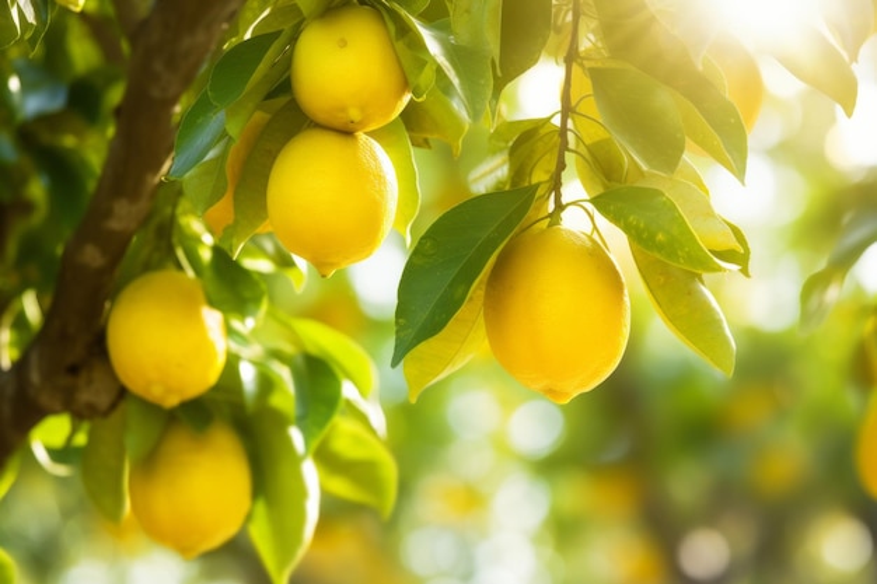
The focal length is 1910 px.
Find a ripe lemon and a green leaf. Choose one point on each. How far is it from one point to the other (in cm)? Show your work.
Ripe lemon: at (556, 311), depth ≈ 91.5 cm
Green leaf: at (453, 262), depth ≈ 89.6 cm
Difference in the image plane ≈ 5.5 cm
Depth difference = 91.5 - 89.6 = 1.9 cm
Straight-line distance = √(difference in the image plane² + depth difference²) = √(5.5² + 1.9²) = 5.8 cm
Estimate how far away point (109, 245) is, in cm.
118.2
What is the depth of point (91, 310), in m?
1.224
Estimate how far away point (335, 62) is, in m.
0.898
